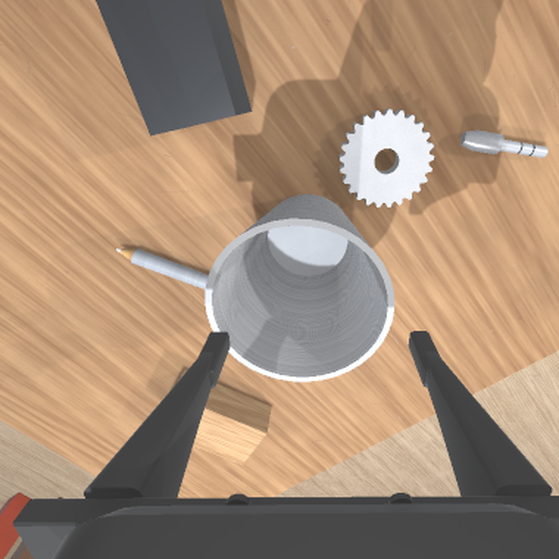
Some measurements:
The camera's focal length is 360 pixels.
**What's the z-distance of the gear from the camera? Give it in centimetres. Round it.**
Around 21 cm.

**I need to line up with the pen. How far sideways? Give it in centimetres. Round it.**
Left: 11 cm.

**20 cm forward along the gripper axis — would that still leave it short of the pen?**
No.

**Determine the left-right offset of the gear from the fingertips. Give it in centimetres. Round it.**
Right: 5 cm.

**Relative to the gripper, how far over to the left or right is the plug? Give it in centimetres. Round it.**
Right: 10 cm.

